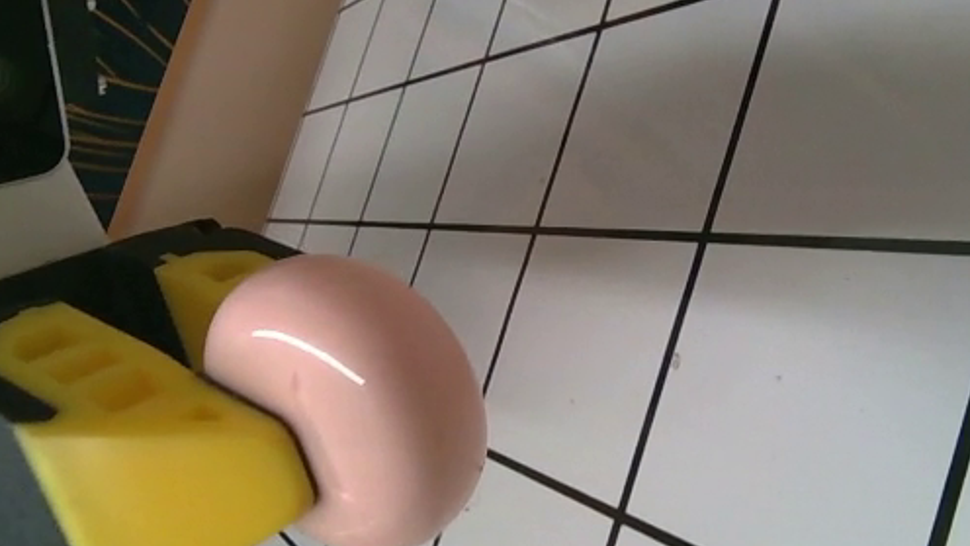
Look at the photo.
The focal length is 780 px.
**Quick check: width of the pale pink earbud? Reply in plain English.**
A grasp on the pale pink earbud requires a jaw opening of about 27 mm.

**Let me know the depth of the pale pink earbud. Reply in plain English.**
The estimated depth of the pale pink earbud from the camera is 104 mm.

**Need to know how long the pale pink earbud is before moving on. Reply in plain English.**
The overall length of the pale pink earbud works out to 46 mm.

